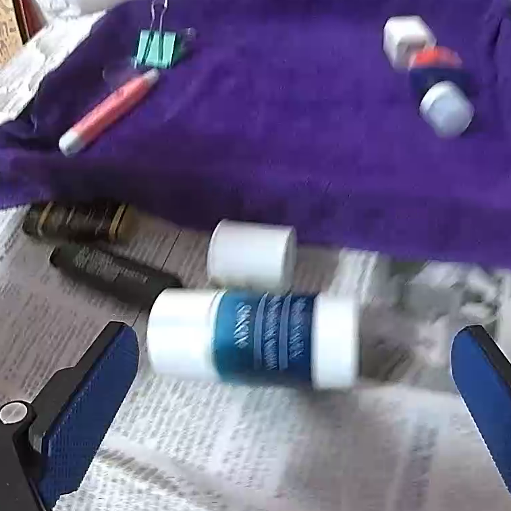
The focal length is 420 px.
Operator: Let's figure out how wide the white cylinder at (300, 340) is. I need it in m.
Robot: about 0.032 m
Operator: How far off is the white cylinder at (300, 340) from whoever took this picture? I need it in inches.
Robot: about 5.2 in
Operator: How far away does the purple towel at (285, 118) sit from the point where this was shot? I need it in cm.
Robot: about 24.2 cm
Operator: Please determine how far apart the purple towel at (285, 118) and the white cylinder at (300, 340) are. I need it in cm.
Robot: about 14.8 cm
